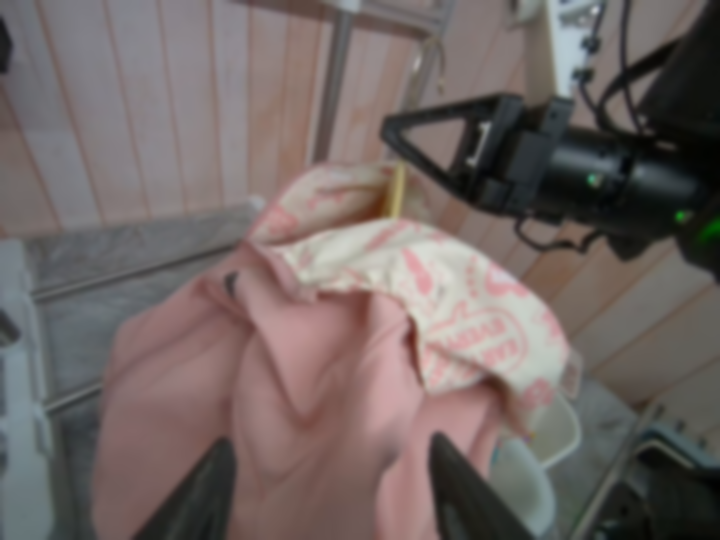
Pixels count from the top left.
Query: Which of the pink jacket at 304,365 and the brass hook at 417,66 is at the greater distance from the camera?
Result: The brass hook
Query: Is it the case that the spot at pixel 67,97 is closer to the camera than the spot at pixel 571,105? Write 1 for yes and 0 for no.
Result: 0
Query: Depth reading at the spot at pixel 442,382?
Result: About 17.0 cm
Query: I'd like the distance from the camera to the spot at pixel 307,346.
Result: About 17.9 cm
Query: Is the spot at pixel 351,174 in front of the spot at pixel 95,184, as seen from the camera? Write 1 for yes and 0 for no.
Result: 1
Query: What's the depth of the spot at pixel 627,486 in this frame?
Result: About 42.6 cm
